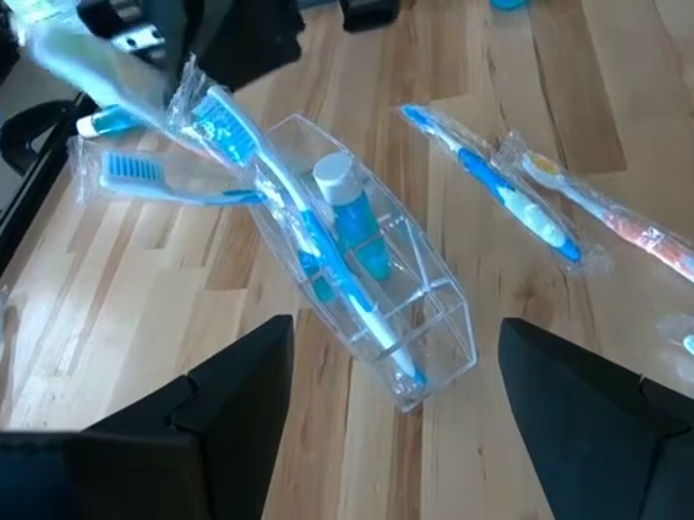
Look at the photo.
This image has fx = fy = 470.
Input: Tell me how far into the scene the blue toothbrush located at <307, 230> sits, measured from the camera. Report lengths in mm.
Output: 225 millimeters.
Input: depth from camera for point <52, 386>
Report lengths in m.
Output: 0.354 meters.
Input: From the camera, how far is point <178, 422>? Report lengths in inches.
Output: 2.4 inches.
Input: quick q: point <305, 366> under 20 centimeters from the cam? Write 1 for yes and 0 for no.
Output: 0
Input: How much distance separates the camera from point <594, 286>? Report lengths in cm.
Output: 26.8 centimeters.
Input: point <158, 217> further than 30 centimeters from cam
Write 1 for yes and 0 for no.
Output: 1
